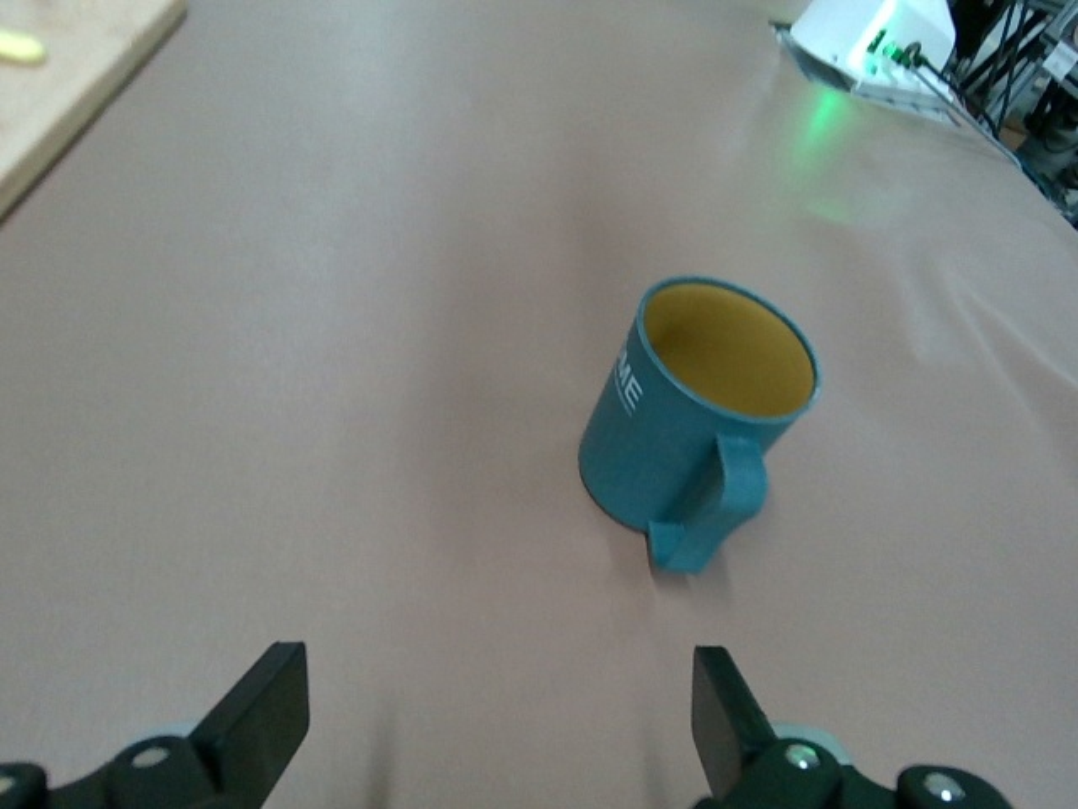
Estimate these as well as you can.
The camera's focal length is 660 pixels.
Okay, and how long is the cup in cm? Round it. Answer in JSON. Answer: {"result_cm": 12}
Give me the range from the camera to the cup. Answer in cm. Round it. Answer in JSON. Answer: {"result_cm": 30}
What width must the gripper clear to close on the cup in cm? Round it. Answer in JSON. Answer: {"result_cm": 7}
